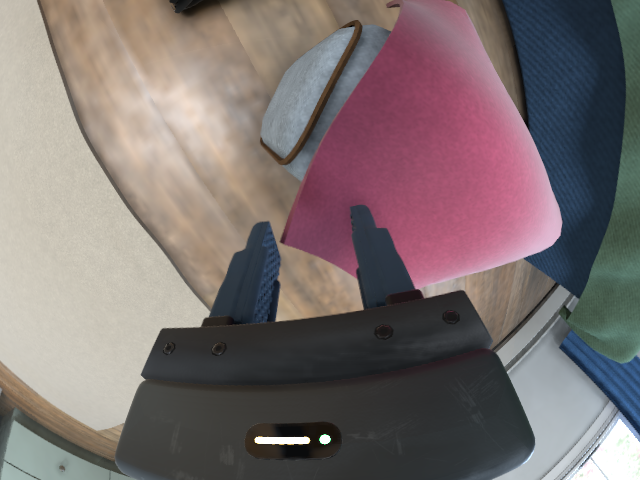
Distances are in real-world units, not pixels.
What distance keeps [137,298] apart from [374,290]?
1.604ft

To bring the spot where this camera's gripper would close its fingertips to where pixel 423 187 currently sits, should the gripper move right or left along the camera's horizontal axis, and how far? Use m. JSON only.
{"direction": "right", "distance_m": 0.068}

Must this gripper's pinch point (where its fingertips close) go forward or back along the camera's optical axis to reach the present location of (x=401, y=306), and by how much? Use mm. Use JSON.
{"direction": "back", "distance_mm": 89}

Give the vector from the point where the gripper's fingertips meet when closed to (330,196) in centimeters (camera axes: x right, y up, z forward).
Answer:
(1.0, 2.4, 0.8)

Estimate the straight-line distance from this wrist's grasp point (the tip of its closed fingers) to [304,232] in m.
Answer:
0.009

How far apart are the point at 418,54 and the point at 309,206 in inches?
4.18

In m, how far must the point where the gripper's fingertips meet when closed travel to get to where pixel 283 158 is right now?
0.08

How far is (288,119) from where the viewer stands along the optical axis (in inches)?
7.21

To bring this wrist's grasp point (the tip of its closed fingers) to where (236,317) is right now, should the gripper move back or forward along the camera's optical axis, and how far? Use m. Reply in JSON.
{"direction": "back", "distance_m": 0.068}

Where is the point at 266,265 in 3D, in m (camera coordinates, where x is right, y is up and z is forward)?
(-0.027, -0.013, 0.127)

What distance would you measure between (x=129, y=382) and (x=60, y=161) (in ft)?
1.85

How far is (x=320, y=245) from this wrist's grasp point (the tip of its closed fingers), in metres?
0.02

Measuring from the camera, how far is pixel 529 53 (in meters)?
0.36

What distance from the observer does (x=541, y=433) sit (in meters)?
0.70

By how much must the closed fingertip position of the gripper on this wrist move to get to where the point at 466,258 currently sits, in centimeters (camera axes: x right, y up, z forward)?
(11.2, -1.7, 1.8)

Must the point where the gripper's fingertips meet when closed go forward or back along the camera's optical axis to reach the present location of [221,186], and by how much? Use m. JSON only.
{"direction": "forward", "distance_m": 0.227}

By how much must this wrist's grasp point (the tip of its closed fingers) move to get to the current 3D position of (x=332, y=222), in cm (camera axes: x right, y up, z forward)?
(1.2, 0.8, 1.7)

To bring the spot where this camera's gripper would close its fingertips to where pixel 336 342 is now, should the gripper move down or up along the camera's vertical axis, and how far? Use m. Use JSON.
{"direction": "down", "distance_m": 0.028}

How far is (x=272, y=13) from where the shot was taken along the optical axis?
0.910 ft

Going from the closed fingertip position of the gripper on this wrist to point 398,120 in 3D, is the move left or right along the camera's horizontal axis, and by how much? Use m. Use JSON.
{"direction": "right", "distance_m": 0.044}
